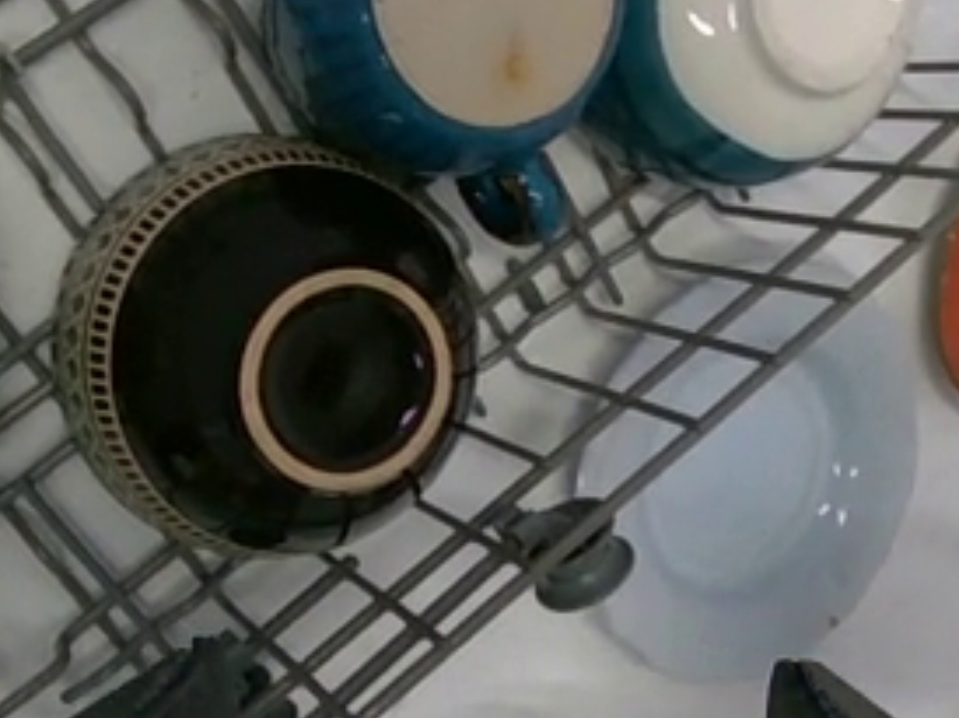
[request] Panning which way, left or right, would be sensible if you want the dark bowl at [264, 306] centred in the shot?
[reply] Left.
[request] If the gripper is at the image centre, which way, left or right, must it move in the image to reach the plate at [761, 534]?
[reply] Right.
